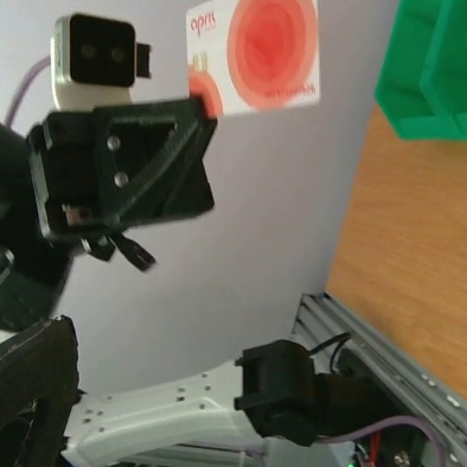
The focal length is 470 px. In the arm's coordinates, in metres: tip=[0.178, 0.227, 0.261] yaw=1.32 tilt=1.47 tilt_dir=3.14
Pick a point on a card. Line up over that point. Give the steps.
Card: at (251, 37)
Where the gripper would land: right of the image
Gap right in the image ≈ -0.001 m
Gap up in the image ≈ 0.134 m
Image right, in the arm's axes = (cos(yaw), sin(yaw)) = (cos(1.32), sin(1.32)) = (0.248, 0.969)
Image up, in the arm's axes = (-sin(yaw), cos(yaw)) = (-0.969, 0.248)
Move = gap right * image right + gap up * image up = -0.001 * (0.248, 0.969) + 0.134 * (-0.969, 0.248) = (-0.130, 0.032) m
Goal = tip + move = (0.178, 0.227) + (-0.130, 0.032) = (0.048, 0.259) m
Distance to move = sqrt((-0.130)^2 + 0.032^2) = 0.134 m
Lined up before moving (within 0.02 m)? 0.134 >= 0.02, so no
